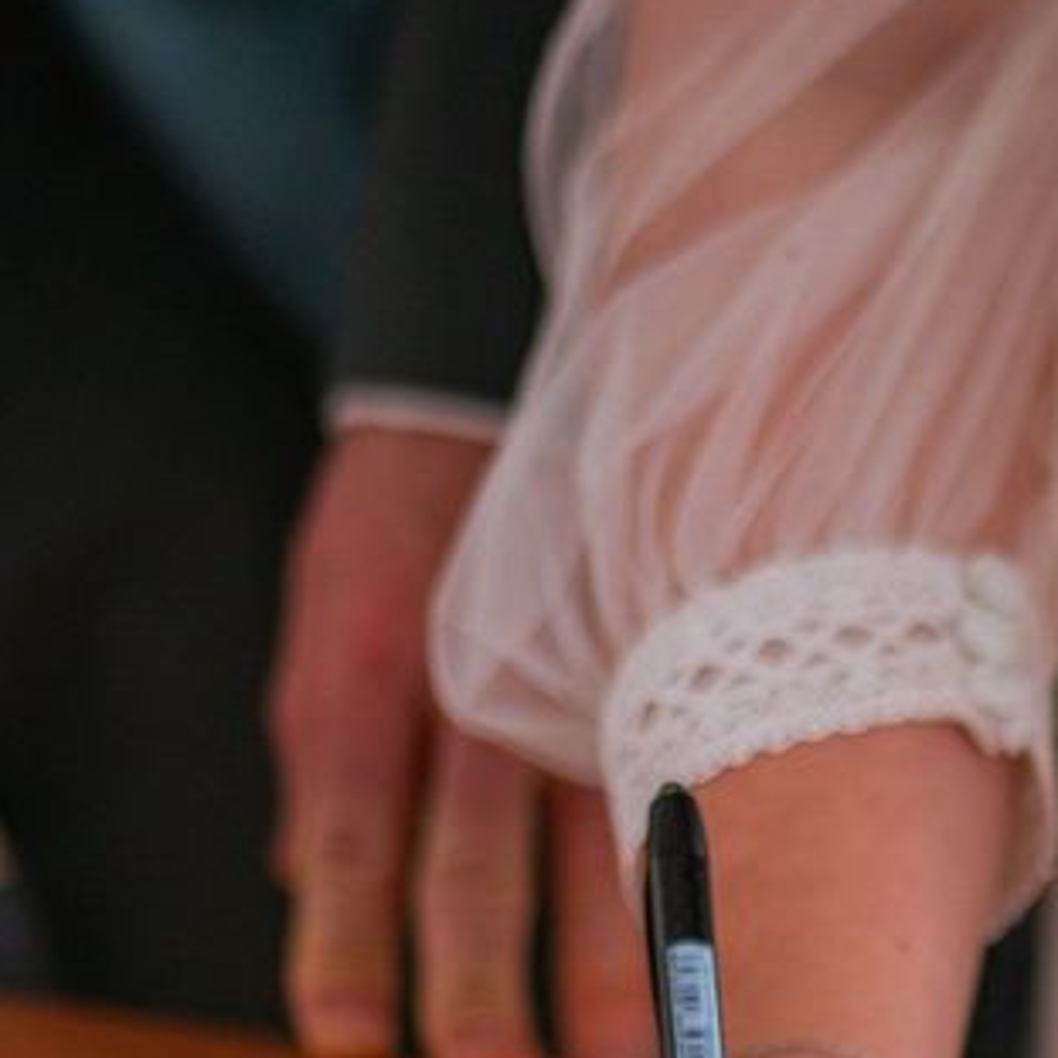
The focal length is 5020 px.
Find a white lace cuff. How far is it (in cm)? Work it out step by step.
Pixel: (838, 678)
Edge pixels: (610, 692), (1049, 665)
Size in pixels = √((1049 - 610)² + (692 - 665)²) = 440 px
True size ≈ 9.5 cm
Distance = focal length × true size / size in pixels = 5020 × 9.5 / 440 = 108.4 cm
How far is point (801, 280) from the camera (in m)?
1.12
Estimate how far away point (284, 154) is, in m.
1.58
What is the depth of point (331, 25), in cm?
157.0
